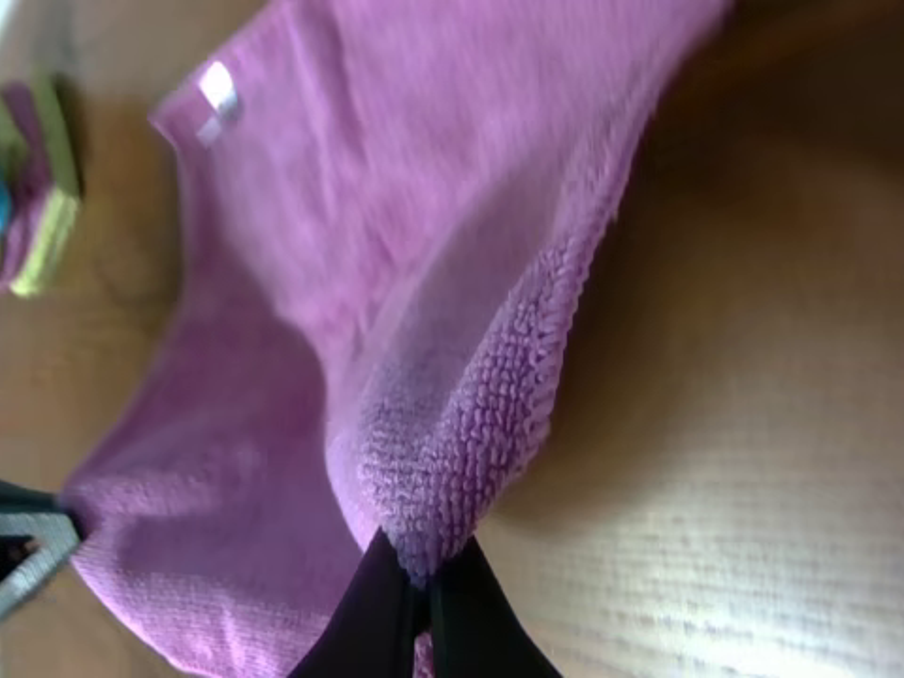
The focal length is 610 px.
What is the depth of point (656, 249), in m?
0.173
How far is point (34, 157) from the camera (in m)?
0.466
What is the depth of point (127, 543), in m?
0.232
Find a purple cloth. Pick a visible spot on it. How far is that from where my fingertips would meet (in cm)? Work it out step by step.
Where the fingertips would meet: at (411, 560), depth ≈ 9.5 cm
Purple cloth: at (34, 181), depth ≈ 46.6 cm
Ahead = object depth - fingertip depth = 46.6 - 9.5 = 37.1 cm
Right of the fingertips ≈ -29.0 cm
Down from the fingertips ≈ -15.4 cm
Straight-line distance = sqrt(ahead^2 + right^2 + down^2) = sqrt(37.1^2 + (-29.0)^2 + (-15.4)^2) = 49.5 cm
